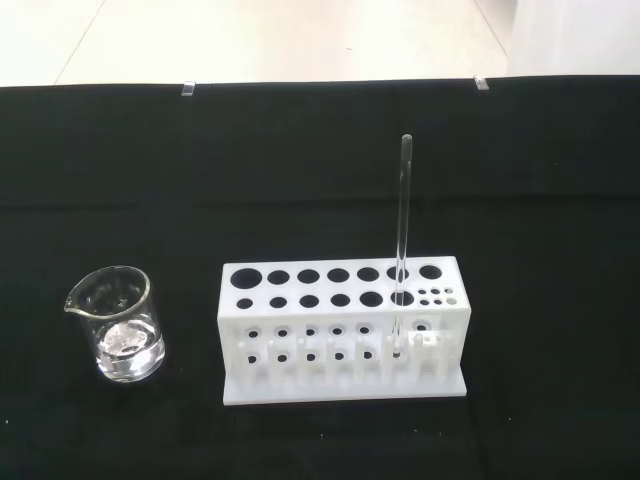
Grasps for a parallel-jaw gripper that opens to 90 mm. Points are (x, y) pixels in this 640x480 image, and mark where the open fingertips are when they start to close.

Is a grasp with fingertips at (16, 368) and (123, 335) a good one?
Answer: No

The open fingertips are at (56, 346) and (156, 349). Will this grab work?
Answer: No

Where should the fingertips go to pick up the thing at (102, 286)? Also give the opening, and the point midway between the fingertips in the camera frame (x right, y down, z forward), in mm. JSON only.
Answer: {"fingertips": [[63, 329], [161, 296]], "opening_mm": 90, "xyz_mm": [-196, 68, 576]}

